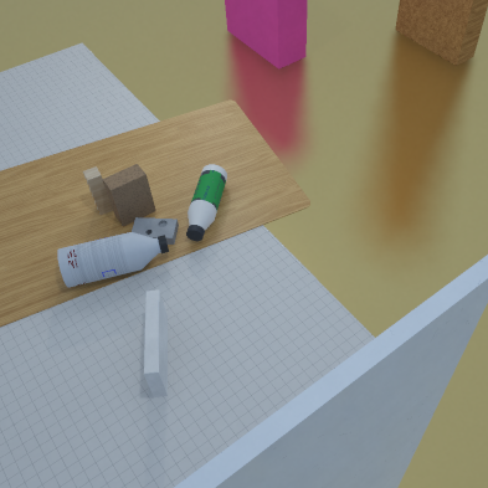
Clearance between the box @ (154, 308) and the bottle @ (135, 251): 0.085 m
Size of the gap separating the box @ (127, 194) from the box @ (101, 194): 0.014 m
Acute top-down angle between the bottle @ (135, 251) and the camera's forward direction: 79°
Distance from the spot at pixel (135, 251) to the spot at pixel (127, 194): 0.122 m
